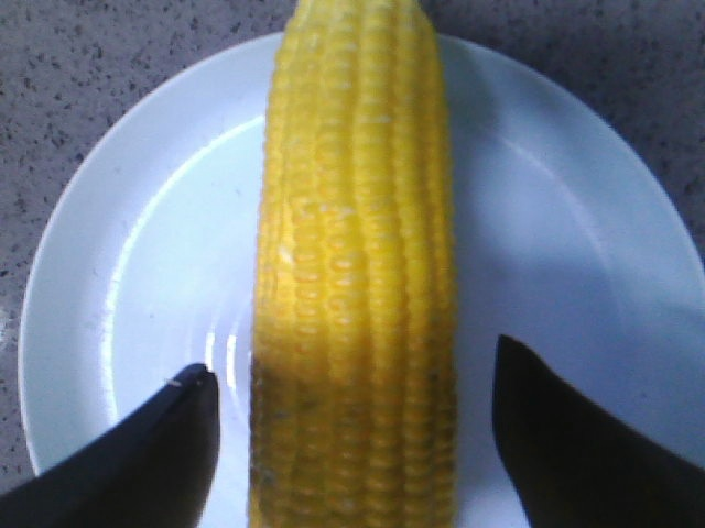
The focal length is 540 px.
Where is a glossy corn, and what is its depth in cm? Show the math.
Location: (354, 413)
Opposite edges: (258, 262), (453, 266)
Size in pixels = √((453 − 258)² + (266 − 262)²) = 195 px
Real size ≈ 4.3 cm
Depth = focal length × real size ÷ size in pixels = 540 × 4.3 ÷ 195 = 11.9 cm
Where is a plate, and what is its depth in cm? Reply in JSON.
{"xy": [578, 261], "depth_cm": 14.4}
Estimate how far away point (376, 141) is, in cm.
10.9
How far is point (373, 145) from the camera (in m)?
0.109
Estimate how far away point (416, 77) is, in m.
0.113
